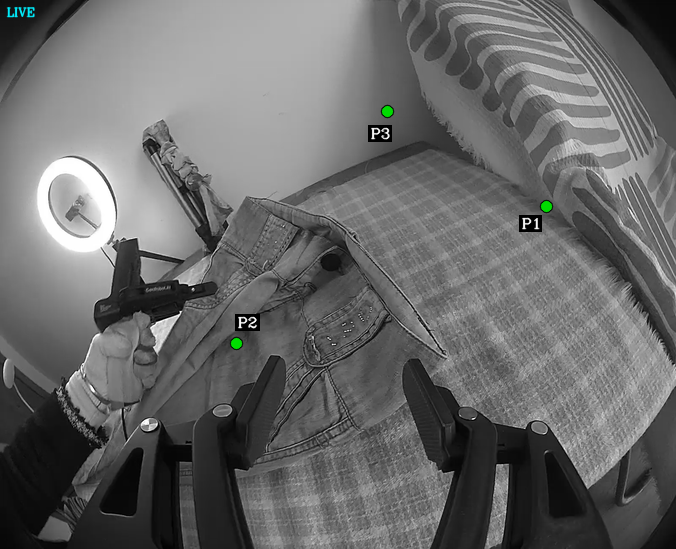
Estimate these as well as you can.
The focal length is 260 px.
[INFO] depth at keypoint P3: 47.3 centimetres
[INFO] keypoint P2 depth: 30.0 centimetres
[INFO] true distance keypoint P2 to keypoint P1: 45.0 centimetres
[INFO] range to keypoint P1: 26.1 centimetres
